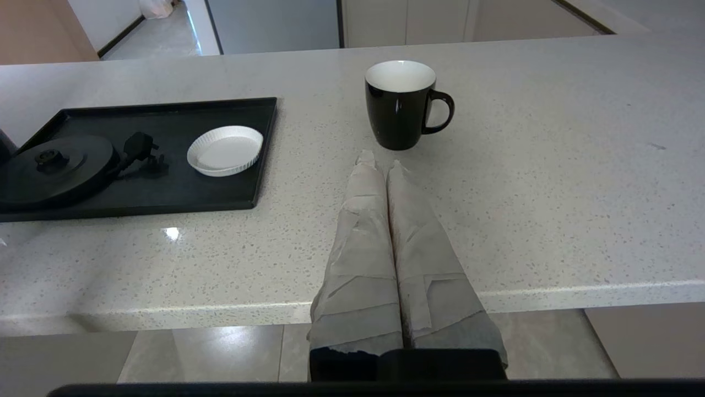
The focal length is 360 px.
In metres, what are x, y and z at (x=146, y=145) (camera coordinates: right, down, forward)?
(-0.274, -0.069, 0.465)

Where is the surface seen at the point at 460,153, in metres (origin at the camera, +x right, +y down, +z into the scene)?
(0.142, -0.060, 0.469)

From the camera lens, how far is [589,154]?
467 mm

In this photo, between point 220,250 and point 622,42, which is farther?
point 622,42

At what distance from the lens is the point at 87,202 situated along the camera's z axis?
428 millimetres

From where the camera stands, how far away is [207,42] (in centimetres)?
173.5

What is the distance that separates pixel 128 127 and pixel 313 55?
0.35 meters

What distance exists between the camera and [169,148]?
1.644 feet

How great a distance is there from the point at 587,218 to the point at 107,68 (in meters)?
0.85

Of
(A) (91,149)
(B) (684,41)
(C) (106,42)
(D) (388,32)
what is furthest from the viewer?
(C) (106,42)

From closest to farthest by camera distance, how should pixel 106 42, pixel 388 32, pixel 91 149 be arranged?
1. pixel 91 149
2. pixel 388 32
3. pixel 106 42

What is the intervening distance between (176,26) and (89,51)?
2.876ft

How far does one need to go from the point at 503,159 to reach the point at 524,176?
37mm

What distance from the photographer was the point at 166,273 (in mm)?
356

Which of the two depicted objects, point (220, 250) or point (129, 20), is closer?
point (220, 250)

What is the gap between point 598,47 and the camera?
2.322ft

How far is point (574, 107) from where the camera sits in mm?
549

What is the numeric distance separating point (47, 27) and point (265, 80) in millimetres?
2571

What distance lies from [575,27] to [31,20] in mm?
2881

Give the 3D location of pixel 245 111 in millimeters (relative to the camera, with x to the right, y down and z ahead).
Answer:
(-172, -138, 565)

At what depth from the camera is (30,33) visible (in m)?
2.12

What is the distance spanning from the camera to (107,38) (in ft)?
9.94

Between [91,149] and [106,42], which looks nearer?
[91,149]
